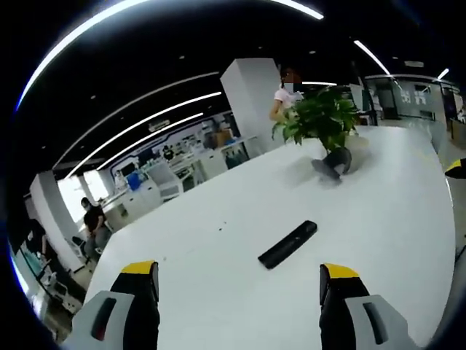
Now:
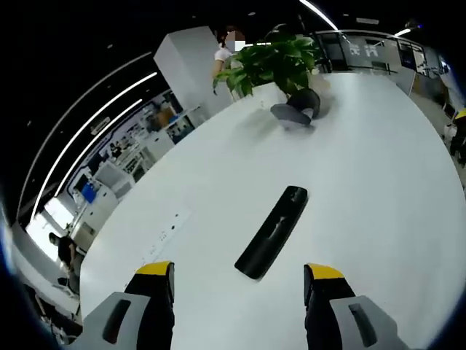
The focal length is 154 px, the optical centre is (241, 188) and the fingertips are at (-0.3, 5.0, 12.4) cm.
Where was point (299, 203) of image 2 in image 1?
[309, 233]
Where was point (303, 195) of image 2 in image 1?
[314, 228]
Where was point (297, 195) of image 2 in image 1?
[310, 227]
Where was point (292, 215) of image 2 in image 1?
[302, 238]
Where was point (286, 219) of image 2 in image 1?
[299, 239]
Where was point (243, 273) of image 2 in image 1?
[262, 263]
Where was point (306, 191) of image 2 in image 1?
[316, 226]
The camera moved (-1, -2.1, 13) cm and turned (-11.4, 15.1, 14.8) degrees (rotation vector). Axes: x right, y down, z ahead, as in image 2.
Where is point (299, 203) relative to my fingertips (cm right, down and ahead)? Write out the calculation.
Same point in image 1: (309, 233)
Lens distortion: too large to triangulate
Estimated depth ~ 21.4 cm
Right of the camera ~ 8.5 cm
Down from the camera ~ 2.3 cm
Offset = (right, down, depth) - fingertips = (8.5, 2.3, 21.4) - (-0.3, 5.0, 12.4) = (8.8, -2.7, 9.0) cm
Would closing now pinch that exact spot? no
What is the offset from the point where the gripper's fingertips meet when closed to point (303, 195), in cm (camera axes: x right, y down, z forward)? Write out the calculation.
Same point in image 1: (314, 228)
Lens distortion: too large to triangulate
Estimated depth ~ 21.9 cm
Right of the camera ~ 9.4 cm
Down from the camera ~ 1.0 cm
Offset = (right, down, depth) - fingertips = (9.4, 1.0, 21.9) - (-0.3, 5.0, 12.4) = (9.7, -4.0, 9.5) cm
Would closing now pinch that exact spot? no
